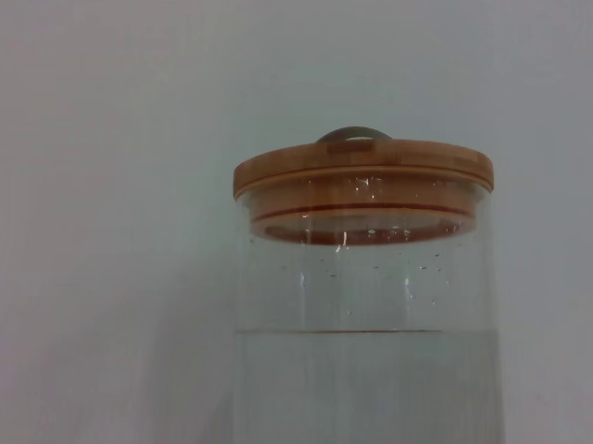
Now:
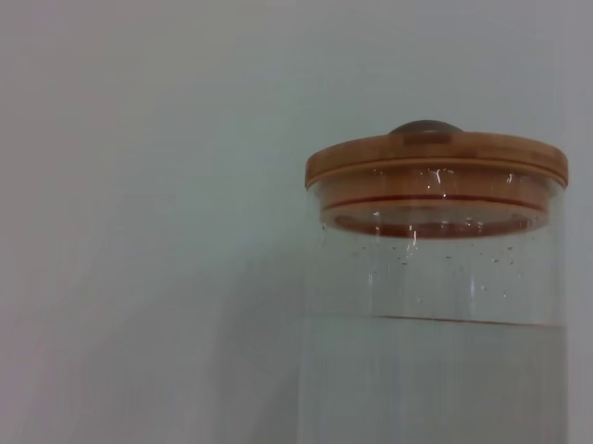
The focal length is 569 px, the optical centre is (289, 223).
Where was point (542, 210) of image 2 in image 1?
[469, 215]
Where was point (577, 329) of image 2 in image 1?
[513, 328]
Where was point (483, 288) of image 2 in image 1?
[414, 295]
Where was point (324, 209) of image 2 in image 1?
[254, 220]
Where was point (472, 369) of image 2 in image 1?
[405, 379]
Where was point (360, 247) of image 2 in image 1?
[290, 259]
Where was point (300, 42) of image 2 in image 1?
[229, 48]
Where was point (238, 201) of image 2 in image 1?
[169, 214]
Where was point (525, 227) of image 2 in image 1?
[451, 232]
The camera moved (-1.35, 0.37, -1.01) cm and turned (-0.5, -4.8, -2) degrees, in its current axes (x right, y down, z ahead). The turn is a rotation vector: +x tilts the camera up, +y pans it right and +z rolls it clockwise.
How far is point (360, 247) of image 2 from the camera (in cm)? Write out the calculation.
In image 1: (290, 259)
Lens distortion: small
Corrected for the turn = (290, 259) rotated by (0.5, 4.8, 2) degrees = (337, 255)
Shift in x = 337 - 360 = -23 px
Pixels from centre = 337 - 289 = 48 px
Depth = (focal length * move right - pixels from centre * move ahead) / shift = (569 * (-1.35) - 48 * (-1.01)) / (-23) = (-768.15 - (-48.48)) / (-23) = -719.67 / (-23) = 31.3 cm
